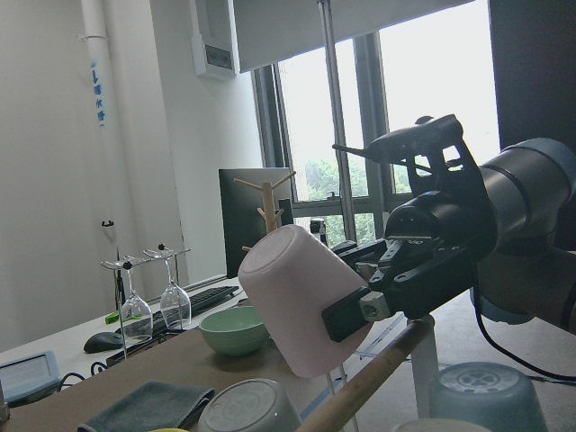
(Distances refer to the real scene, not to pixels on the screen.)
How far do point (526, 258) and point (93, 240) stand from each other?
9.446 feet

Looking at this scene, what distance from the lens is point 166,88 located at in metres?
2.533

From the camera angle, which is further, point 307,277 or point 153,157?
point 153,157

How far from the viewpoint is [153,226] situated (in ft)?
8.778

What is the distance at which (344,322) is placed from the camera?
26.4cm

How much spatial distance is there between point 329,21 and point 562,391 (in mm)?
1361

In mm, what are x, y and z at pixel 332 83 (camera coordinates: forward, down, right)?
(1507, -487, 159)

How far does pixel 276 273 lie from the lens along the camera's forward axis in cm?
25.9

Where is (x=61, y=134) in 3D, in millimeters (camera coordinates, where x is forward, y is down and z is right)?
(2670, -536, -1449)

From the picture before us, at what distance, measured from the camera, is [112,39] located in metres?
2.615

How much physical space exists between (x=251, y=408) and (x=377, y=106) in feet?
9.448

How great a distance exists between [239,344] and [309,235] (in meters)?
0.472

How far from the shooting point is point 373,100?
9.460ft

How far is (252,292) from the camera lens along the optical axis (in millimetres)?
272

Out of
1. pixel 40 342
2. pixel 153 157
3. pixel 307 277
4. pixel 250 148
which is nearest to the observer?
pixel 307 277

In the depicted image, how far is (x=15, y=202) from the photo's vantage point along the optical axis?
2443 millimetres

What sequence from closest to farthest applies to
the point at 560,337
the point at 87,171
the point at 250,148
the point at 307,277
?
1. the point at 307,277
2. the point at 560,337
3. the point at 87,171
4. the point at 250,148

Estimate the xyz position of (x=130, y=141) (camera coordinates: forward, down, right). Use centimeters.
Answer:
(266.8, -48.9, -100.9)

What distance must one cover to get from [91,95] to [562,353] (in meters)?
3.017

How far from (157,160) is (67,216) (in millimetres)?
713

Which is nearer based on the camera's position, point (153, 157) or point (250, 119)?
point (153, 157)

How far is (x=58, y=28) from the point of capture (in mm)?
2662

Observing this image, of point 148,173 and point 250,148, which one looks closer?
point 148,173
